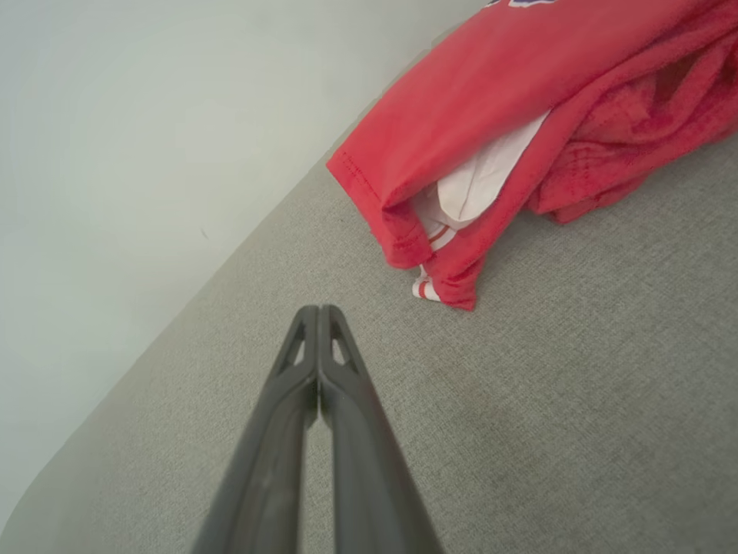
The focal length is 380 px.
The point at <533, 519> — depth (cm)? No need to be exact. The point at <533, 519> sits about 14 cm away.
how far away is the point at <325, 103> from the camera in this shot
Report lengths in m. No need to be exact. The point at <325, 103> sits about 0.54 m away.
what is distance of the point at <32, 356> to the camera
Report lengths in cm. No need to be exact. Close to 59 cm.
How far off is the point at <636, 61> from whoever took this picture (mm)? I'd estimate 140 mm.
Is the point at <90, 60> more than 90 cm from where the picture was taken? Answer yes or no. no
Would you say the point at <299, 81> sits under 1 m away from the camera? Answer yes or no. yes
